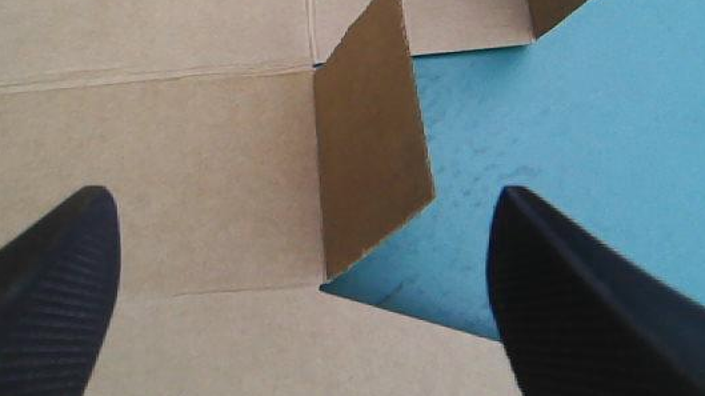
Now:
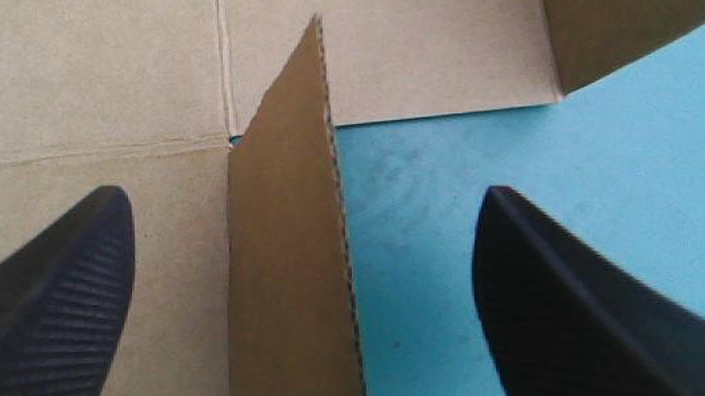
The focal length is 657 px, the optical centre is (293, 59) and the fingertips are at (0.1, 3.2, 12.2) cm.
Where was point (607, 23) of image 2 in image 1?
out of view
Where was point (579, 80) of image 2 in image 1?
[545, 28]
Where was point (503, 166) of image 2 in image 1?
[494, 86]
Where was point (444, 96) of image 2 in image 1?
[457, 39]
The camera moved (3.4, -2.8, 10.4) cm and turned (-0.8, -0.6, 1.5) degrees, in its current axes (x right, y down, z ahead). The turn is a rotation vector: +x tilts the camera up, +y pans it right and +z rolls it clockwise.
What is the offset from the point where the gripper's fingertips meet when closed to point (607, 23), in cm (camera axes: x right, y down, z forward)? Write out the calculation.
In image 1: out of view, so can't triangulate
Estimated depth ≈ 17.9 cm
Right of the camera = (x - centre x) · depth / focal length = (607 - 293) · 17.9 / 657 = 8.6 cm
Down from the camera = (y - centre y) · depth / focal length = (23 - 59) · 17.9 / 657 = -1.0 cm
From the fingertips = (right, down, depth) - fingertips = (8.6, -1.0, 17.9) - (0.1, 3.2, 12.2) = (8.5, -4.2, 5.7) cm
Between the fingers? no
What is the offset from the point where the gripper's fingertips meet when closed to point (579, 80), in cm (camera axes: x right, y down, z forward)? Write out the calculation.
In image 1: (545, 28)
Lens distortion: small
Corrected for the turn = (545, 28) rotated by (0.8, 0.6, -1.5) degrees = (552, 12)
Disparity in y = 12 - 80 = -68 px
Pixels from centre = 12 - 59 = -47 px
Depth = (focal length · move down - pixels from centre · move ahead) / disparity = (657 · (-2.8) - (-47) · 10.4) / (-68) = (-1839.6 - (-488.8)) / (-68) = -1350.8 / (-68) = 19.9 cm
Right of the camera = (x - centre x) · depth / focal length = (579 - 293) · 19.9 / 657 = 8.7 cm
Down from the camera = (y - centre y) · depth / focal length = (80 - 59) · 19.9 / 657 = 0.6 cm
From the fingertips = (right, down, depth) - fingertips = (8.7, 0.6, 19.9) - (0.1, 3.2, 12.2) = (8.6, -2.6, 7.7) cm
Between the fingers? no
